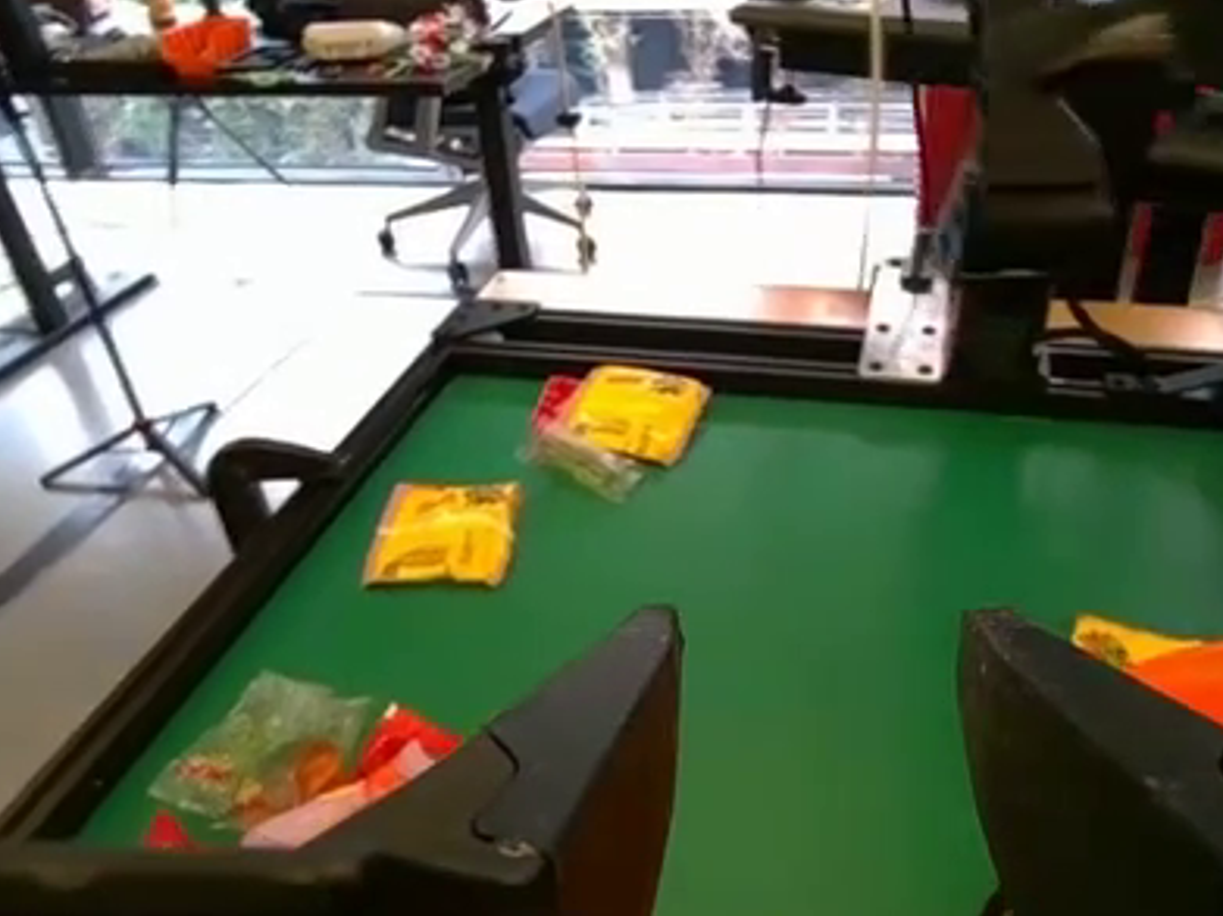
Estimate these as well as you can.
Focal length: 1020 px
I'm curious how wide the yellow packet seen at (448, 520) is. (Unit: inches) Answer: Probably around 2.9 in.
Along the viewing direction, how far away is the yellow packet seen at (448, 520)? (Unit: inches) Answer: The depth is 21.3 in.
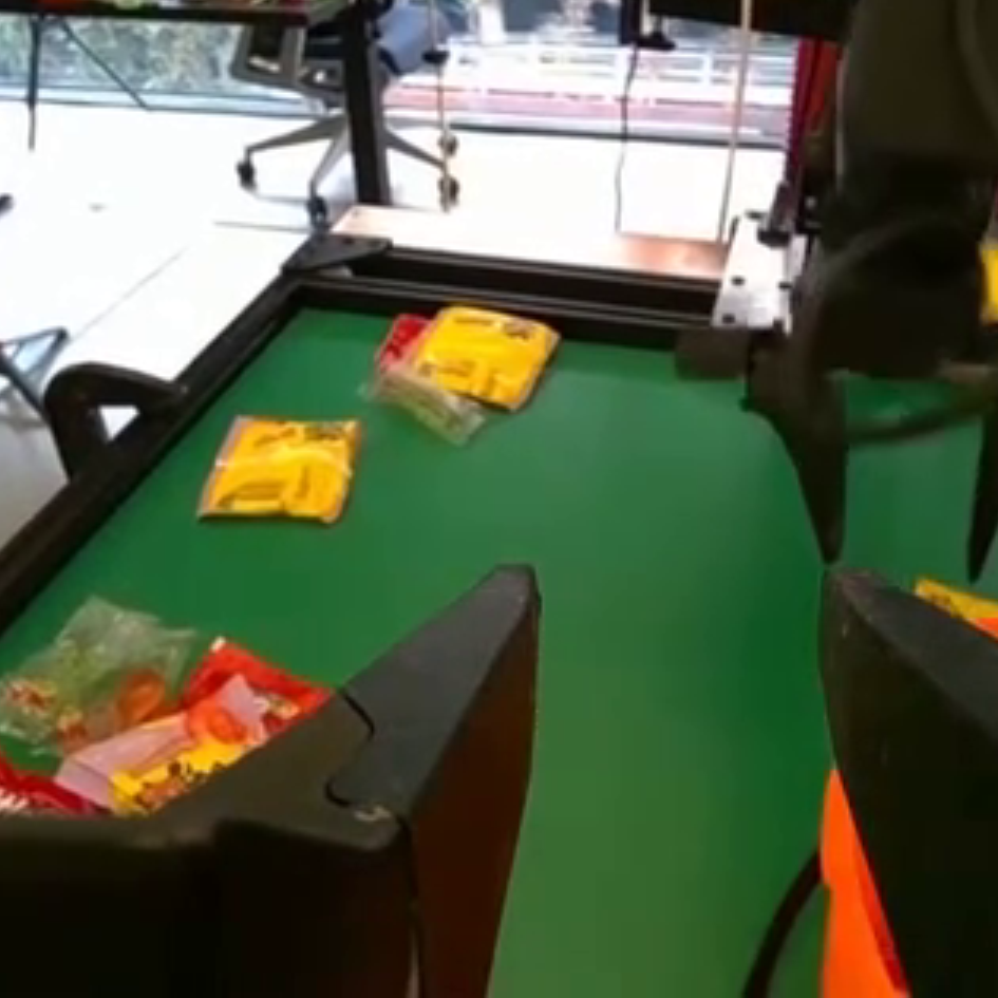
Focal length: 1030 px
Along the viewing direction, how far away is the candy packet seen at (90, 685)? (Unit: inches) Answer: The depth is 16.3 in.
